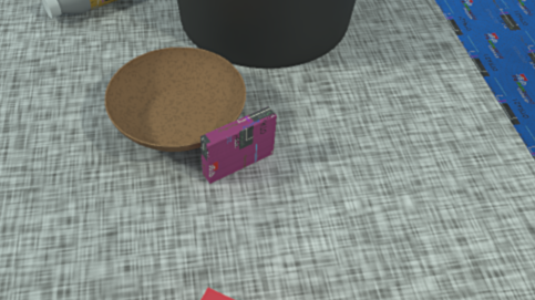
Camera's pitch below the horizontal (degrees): 50
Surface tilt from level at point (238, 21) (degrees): 86
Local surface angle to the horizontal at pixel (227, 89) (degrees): 48
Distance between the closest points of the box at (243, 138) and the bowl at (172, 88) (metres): 0.004
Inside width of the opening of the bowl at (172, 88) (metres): 0.146
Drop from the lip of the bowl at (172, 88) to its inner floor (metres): 0.038
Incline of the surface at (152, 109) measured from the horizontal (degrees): 0
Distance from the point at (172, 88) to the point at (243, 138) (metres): 0.143
